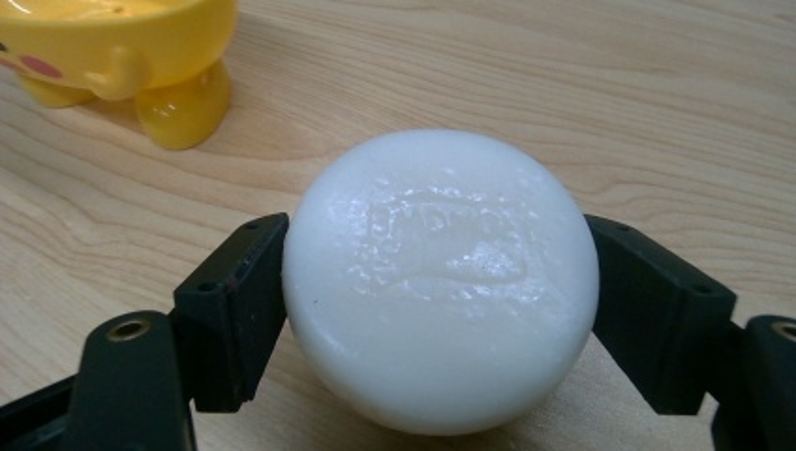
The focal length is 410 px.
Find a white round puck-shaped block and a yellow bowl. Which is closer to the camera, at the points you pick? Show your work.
White round puck-shaped block: pixel (440, 277), depth ≈ 7.5 cm
Yellow bowl: pixel (109, 49), depth ≈ 11.3 cm
Comparison: 7.5 < 11.3
Closer: white round puck-shaped block
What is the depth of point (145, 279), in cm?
13.0
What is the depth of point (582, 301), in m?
0.08
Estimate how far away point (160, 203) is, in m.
0.14
